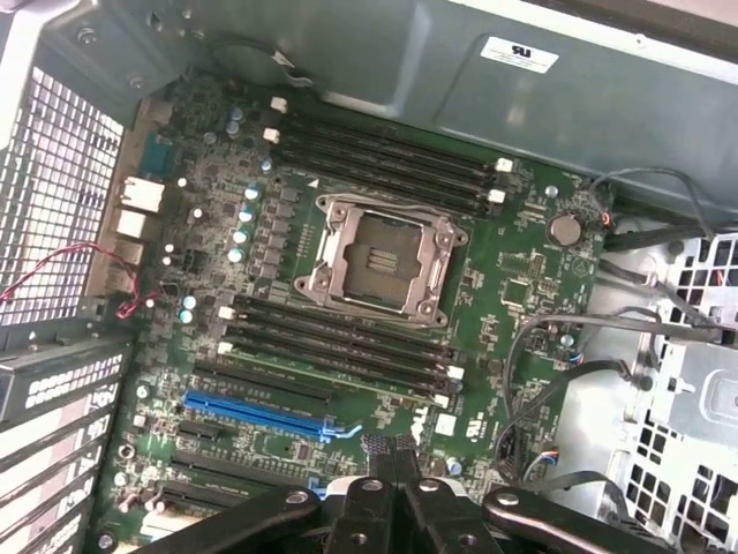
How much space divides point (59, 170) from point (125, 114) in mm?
60

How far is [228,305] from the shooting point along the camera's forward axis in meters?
0.293

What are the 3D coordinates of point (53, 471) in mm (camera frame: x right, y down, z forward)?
(-169, 101, 241)

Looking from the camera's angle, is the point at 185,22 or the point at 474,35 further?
the point at 185,22

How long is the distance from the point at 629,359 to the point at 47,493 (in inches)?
14.71

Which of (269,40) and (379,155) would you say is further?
(379,155)

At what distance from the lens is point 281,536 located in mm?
83

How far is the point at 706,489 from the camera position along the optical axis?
0.257 metres

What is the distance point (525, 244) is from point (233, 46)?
218mm

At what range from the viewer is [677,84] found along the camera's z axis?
0.621 feet

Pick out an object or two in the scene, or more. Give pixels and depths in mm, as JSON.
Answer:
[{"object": "empty processor socket", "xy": [378, 256], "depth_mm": 302}]

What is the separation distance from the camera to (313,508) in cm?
8.8

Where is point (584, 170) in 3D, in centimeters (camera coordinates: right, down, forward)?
(14.5, -7.5, 30.3)

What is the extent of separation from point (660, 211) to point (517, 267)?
0.120 metres

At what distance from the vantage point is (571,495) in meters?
0.324

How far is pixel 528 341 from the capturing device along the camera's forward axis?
30.6 cm

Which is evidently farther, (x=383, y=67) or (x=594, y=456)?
(x=594, y=456)

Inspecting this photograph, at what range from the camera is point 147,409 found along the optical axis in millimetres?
298
